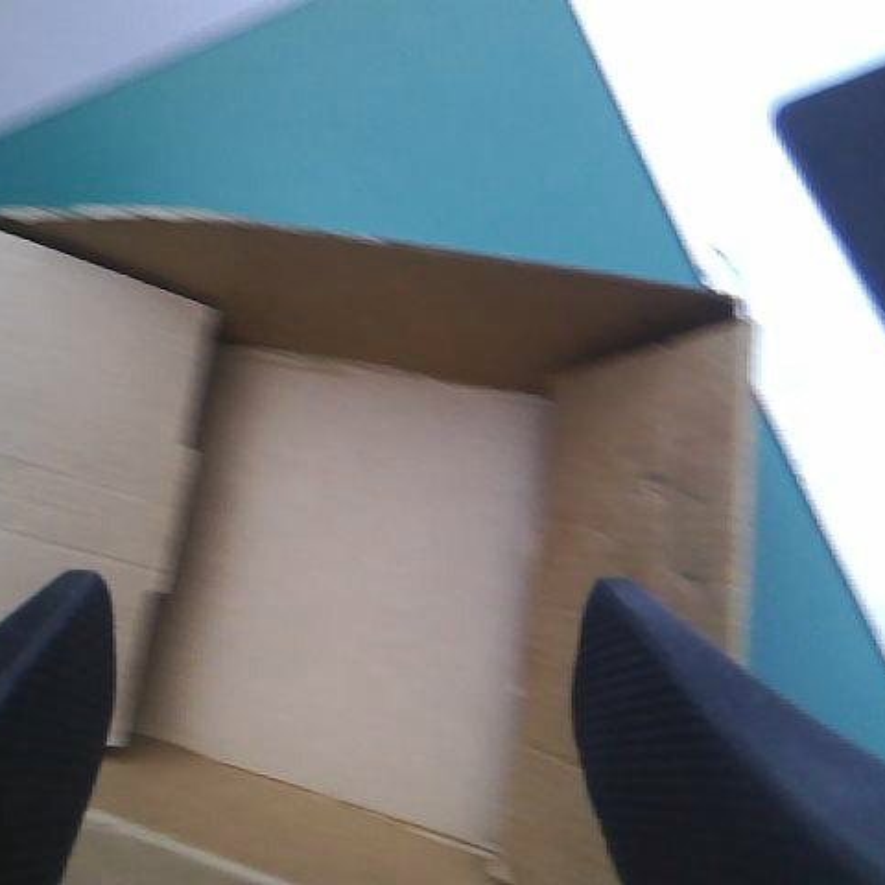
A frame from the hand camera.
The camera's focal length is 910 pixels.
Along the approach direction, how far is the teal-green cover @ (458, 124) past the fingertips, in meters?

0.354

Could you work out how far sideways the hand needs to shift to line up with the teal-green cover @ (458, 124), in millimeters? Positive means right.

+56

